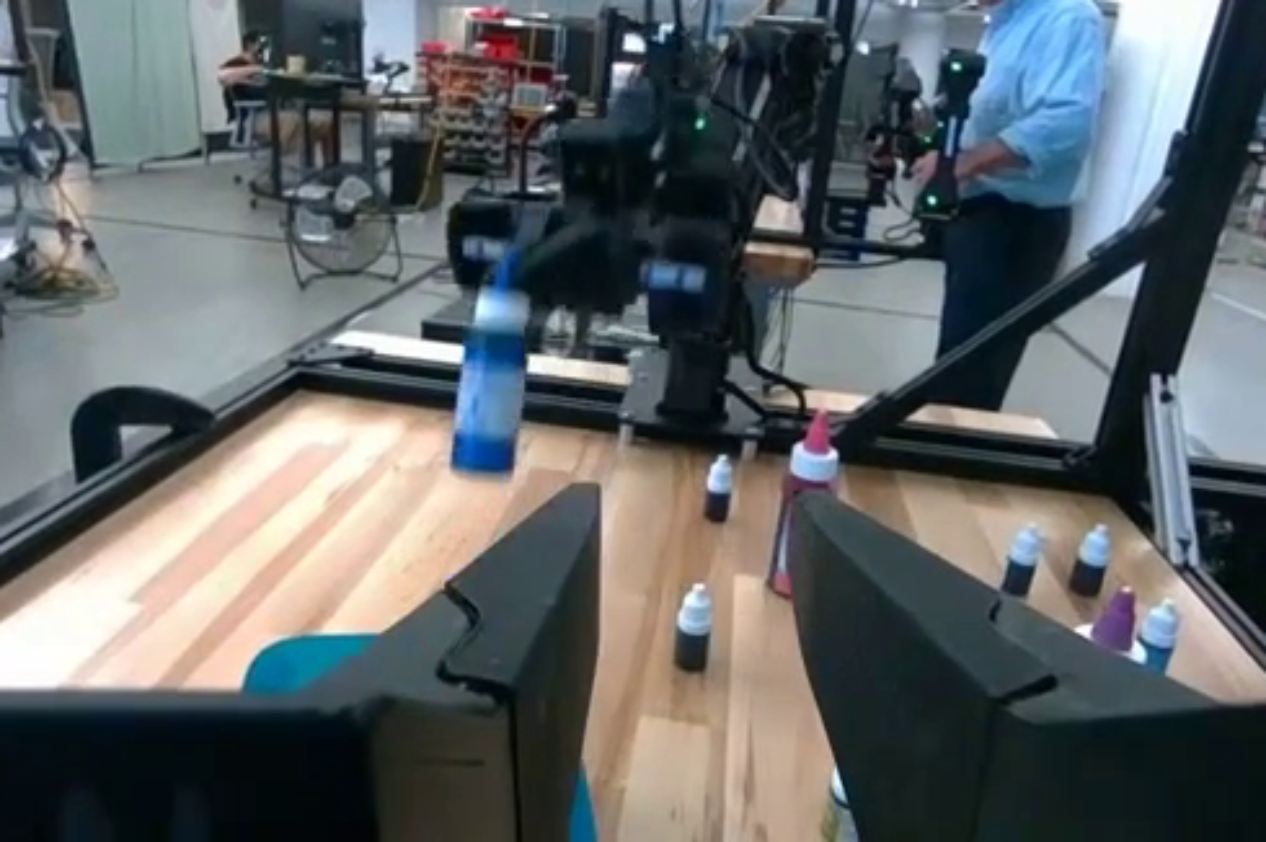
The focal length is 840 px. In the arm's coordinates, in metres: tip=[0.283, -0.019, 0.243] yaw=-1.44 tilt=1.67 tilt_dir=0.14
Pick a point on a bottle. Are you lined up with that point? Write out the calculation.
Bottle: at (693, 623)
Spot straight below the gripper: below the picture
Error right in the picture ≈ 0.041 m
Error up in the picture ≈ 0.307 m
Picture right, in the arm's axes = (cos(yaw), sin(yaw)) = (cos(-1.44), sin(-1.44)) = (0.130, -0.991)
Picture up, in the arm's axes = (-sin(yaw), cos(yaw)) = (0.991, 0.130)
Move = error right · picture right + error up · picture up = 0.041 · (0.130, -0.991) + 0.307 · (0.991, 0.130) = (0.310, -0.001) m
Goal = tip + move = (0.283, -0.019) + (0.310, -0.001) = (0.593, -0.020) m
Length of the move = √(0.310² + (-0.001)²) = 0.310 m
Lined up (within 0.02 m)? 0.310 ≥ 0.02, so no
